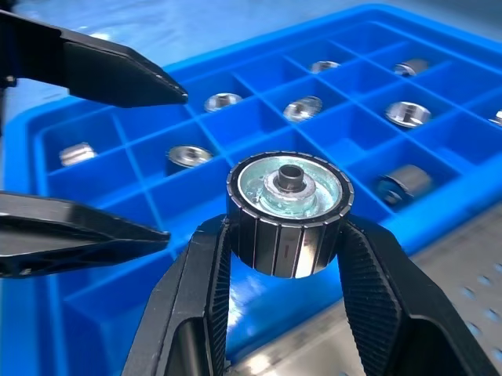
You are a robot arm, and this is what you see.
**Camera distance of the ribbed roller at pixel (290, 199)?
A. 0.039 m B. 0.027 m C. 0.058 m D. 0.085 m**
D

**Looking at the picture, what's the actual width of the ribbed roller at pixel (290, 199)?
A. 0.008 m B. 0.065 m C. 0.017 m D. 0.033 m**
D

